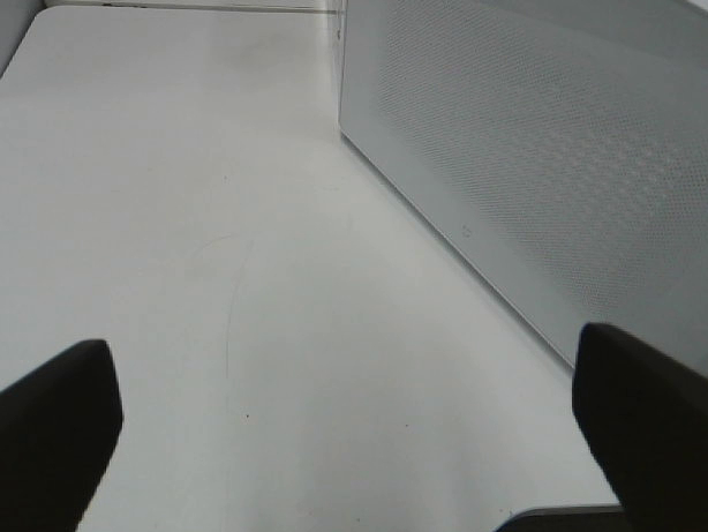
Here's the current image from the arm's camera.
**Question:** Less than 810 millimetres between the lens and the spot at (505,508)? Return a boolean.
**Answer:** true

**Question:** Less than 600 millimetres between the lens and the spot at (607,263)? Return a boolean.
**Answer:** true

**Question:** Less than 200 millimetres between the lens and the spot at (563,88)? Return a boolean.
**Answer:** false

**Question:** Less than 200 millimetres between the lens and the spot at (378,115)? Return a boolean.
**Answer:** false

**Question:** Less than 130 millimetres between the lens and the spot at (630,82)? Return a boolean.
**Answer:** false

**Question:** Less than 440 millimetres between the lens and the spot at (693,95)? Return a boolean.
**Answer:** true

